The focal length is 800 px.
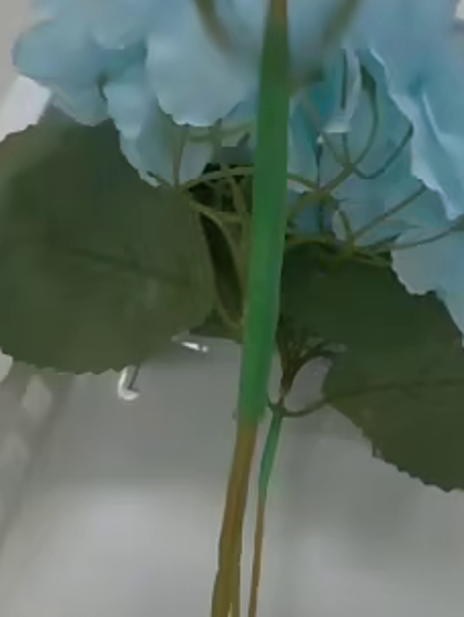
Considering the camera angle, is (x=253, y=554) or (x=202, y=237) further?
(x=253, y=554)

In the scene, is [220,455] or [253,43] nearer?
[253,43]

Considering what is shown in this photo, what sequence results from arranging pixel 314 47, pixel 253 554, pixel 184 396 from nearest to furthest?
pixel 314 47
pixel 253 554
pixel 184 396

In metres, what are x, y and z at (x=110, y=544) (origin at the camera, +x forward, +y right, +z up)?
(0.308, -0.048, -0.094)

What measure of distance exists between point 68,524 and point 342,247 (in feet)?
0.504

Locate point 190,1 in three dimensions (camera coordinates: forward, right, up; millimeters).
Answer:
(243, -12, 86)

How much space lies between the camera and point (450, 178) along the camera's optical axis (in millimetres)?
233

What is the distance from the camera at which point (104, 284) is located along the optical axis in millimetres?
275

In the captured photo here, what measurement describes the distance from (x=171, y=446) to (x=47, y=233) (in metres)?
0.109

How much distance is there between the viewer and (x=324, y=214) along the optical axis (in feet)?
0.875

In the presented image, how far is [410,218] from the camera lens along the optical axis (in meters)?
0.250

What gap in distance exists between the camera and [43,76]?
0.852ft

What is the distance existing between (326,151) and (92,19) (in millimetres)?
80

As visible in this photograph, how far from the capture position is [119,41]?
0.818ft

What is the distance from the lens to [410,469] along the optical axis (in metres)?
0.318

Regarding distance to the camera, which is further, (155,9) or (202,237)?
(202,237)

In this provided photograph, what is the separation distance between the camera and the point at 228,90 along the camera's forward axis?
24.0 cm

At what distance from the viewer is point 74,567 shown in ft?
0.995

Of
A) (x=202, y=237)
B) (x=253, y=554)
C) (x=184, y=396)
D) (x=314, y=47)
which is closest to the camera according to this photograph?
(x=314, y=47)

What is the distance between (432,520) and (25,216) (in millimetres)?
191

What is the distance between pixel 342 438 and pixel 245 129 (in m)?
0.140

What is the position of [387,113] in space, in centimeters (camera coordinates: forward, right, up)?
(23.5, 4.3, 5.3)

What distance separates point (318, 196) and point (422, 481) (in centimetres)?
13.2
